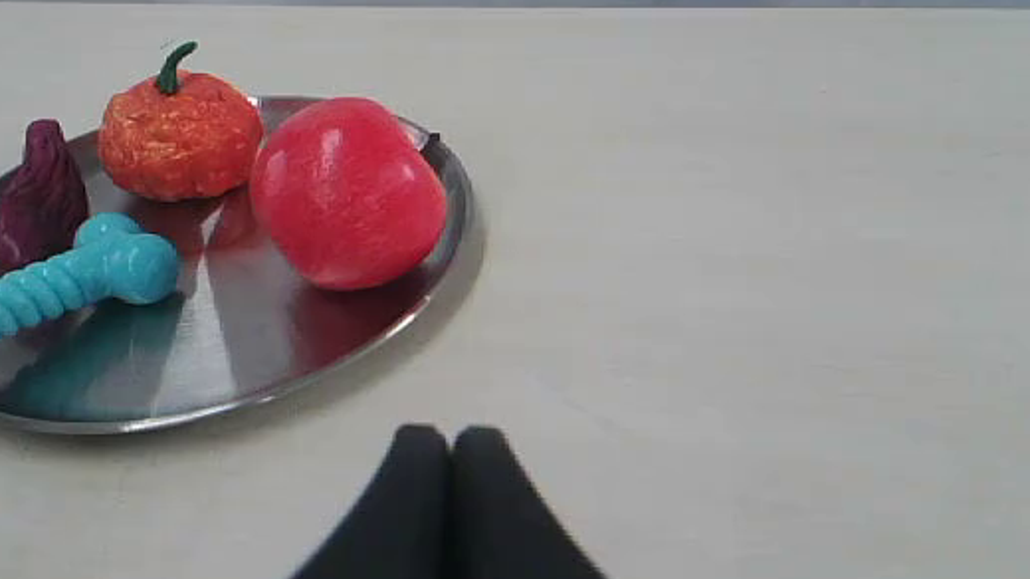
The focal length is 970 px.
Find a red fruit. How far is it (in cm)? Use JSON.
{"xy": [347, 197], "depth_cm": 38.5}
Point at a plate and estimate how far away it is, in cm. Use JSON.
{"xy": [242, 332], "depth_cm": 40.9}
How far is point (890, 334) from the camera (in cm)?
37.7
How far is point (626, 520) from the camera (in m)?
0.317
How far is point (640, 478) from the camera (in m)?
0.330
